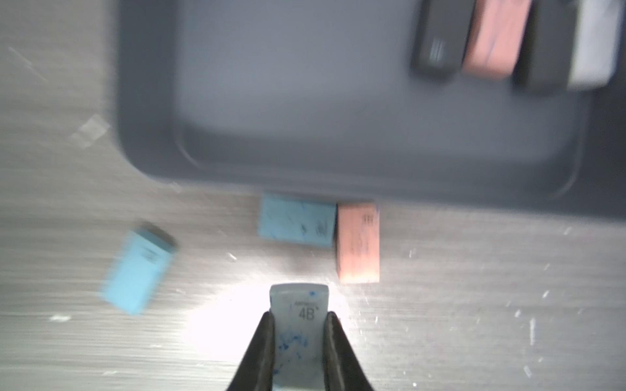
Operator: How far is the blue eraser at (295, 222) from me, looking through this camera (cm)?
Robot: 12.8 centimeters.
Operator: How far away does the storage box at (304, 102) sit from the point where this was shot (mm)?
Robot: 131 millimeters.
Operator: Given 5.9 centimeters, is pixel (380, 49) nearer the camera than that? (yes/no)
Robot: No.
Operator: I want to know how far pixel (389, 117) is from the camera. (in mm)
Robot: 132 millimeters.
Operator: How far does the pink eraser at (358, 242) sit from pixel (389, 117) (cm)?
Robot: 7.3 centimeters.
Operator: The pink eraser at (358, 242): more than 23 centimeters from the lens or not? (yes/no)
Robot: No.
